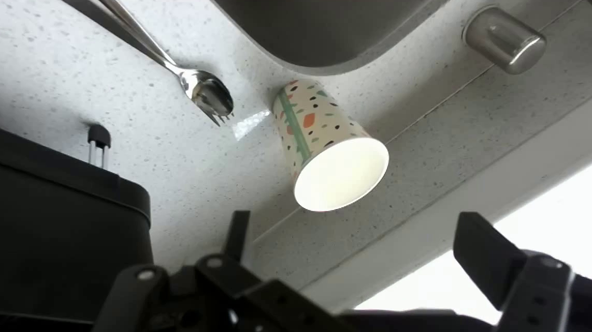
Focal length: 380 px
Would the paper cup at pixel (336, 157) go between two walls 5 cm apart? Write 1 for yes and 0 for no.
0
how long is the paper cup at pixel (336, 157)
12.2 cm
Camera-to-paper cup at pixel (336, 157) range?
31.2 cm
